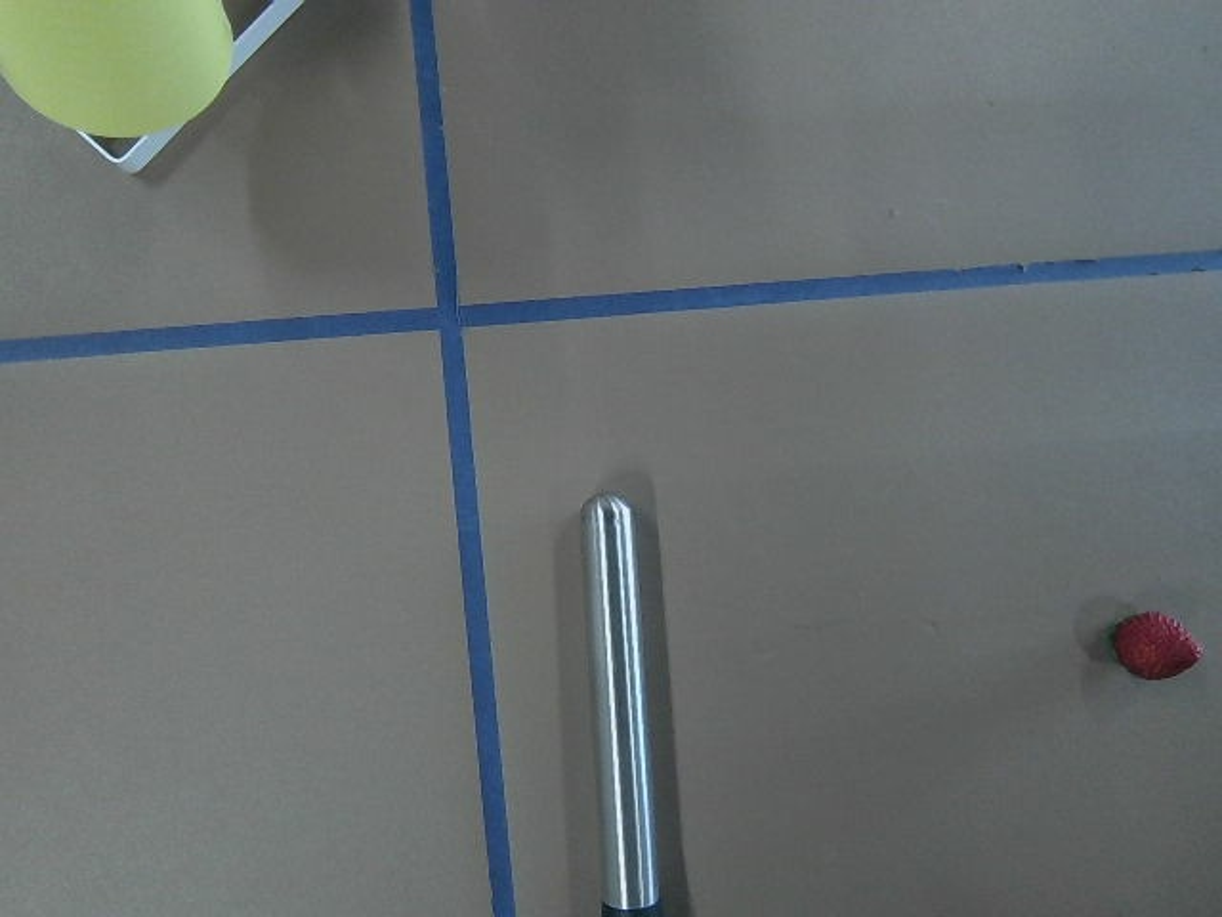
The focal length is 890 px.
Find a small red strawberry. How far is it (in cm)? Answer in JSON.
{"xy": [1156, 648], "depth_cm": 39.3}
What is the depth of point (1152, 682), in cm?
41.6
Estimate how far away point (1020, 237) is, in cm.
41.4
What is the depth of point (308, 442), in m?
0.384
